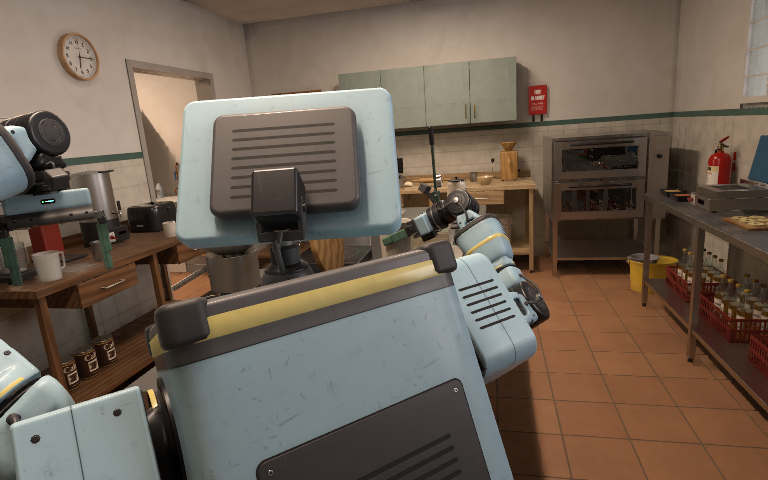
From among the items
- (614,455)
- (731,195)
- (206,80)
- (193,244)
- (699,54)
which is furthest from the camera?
(206,80)

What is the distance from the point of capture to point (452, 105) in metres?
4.818

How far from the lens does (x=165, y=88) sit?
18.902 ft

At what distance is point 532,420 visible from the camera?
95.29 inches

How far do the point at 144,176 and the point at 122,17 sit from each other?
3.915ft

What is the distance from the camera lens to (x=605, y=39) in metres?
4.660

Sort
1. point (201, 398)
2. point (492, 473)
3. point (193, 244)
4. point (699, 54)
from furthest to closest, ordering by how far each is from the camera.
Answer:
point (699, 54) > point (193, 244) > point (492, 473) > point (201, 398)

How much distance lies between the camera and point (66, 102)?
311.8cm

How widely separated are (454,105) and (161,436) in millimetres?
4697

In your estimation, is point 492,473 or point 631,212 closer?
point 492,473

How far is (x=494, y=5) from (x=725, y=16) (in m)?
1.999

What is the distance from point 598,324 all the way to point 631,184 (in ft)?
4.612

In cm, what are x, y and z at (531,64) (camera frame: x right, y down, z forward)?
(149.8, -178.2, 485.1)

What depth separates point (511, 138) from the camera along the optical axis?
5.058 meters

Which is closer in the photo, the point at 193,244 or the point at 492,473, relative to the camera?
the point at 492,473

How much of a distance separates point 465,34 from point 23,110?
12.711 ft

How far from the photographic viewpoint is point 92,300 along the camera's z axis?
249.4cm

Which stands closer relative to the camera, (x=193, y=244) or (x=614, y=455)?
(x=193, y=244)

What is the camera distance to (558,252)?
470.5cm

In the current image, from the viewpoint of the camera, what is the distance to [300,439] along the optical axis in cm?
45.3

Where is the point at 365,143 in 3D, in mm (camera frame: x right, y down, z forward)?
(-26, -138, 683)

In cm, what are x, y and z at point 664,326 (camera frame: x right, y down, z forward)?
(197.1, 60.8, 335.8)

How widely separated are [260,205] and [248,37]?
18.046ft
